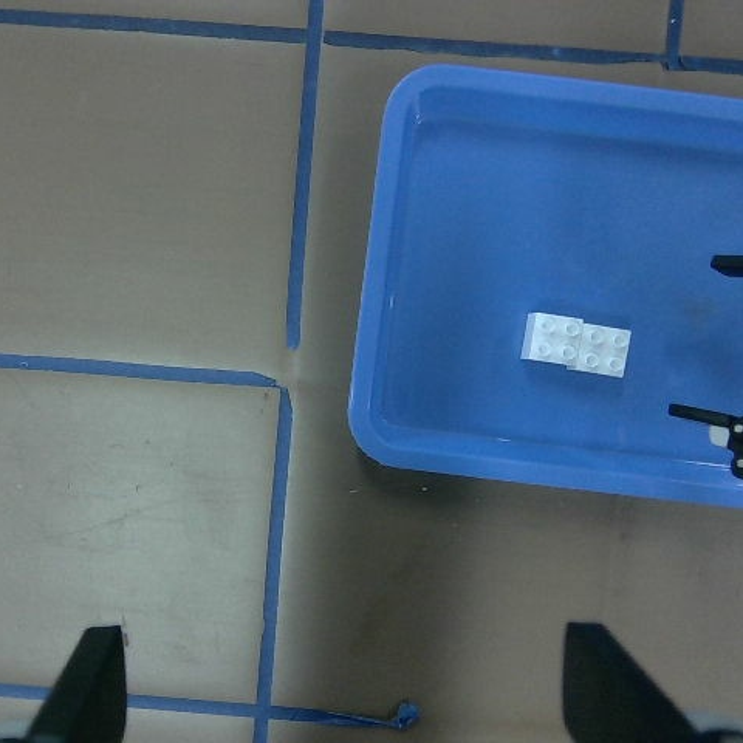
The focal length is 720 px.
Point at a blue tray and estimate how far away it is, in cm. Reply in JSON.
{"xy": [585, 200], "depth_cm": 49.8}
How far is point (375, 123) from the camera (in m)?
0.50
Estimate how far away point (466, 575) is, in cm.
51.4
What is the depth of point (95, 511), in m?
0.52
